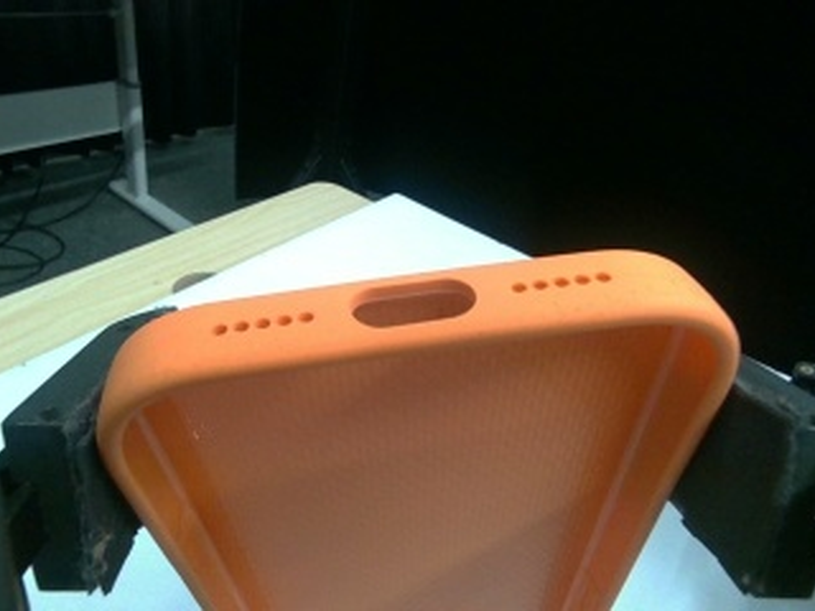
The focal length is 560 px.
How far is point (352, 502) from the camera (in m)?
0.09
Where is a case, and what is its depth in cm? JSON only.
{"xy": [421, 431], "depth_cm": 7.7}
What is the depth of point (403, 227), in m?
0.53
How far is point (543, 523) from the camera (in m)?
0.09
